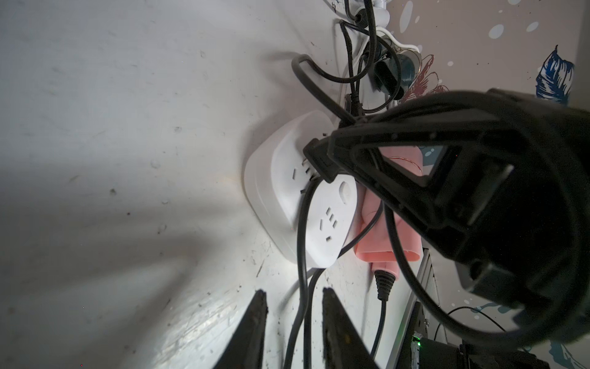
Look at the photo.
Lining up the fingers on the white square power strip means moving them 0.3 inches left and 1.4 inches up.
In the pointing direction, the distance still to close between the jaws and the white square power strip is 2.0 inches.
